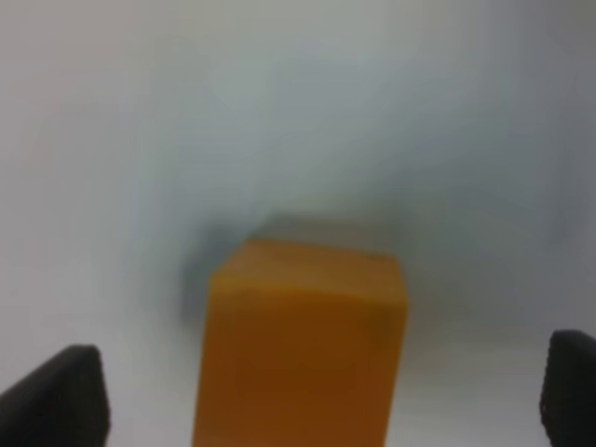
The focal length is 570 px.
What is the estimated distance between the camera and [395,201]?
0.458ft

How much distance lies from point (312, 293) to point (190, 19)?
0.256ft

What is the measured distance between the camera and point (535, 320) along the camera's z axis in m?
0.139

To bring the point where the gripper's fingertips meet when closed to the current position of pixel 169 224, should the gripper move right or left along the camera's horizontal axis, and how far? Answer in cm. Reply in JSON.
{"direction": "left", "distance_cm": 3.6}

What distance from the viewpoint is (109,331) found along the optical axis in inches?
5.91

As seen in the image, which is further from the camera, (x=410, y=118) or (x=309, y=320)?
(x=410, y=118)

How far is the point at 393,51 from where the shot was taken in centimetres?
13.5

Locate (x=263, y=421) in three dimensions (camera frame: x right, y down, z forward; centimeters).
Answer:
(-0.7, 3.7, 10.6)

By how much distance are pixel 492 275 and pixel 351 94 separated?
5.6 centimetres

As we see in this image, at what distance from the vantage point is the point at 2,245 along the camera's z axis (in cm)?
15.0

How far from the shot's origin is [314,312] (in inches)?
4.06

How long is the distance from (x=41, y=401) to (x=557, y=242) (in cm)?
11.5

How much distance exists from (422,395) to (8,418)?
95mm

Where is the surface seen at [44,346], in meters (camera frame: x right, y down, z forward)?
(-0.068, 0.033, 0.152)

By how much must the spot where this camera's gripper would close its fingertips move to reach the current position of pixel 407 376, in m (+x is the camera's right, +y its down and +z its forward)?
(0.025, 0.009, 0.024)

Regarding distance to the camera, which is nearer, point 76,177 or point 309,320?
point 309,320

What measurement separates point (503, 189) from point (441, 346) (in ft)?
0.136

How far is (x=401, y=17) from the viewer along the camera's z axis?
13.4 centimetres

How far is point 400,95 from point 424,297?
50mm

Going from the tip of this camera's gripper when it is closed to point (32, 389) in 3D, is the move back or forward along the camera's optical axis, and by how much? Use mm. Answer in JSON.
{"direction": "back", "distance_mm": 23}

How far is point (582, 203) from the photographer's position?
135mm

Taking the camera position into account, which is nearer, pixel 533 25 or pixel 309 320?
pixel 309 320

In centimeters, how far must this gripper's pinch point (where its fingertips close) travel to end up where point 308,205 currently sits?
4.1

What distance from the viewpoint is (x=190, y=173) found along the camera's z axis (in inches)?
5.65

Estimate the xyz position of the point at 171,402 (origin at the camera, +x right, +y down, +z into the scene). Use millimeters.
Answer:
(-34, 47, 151)
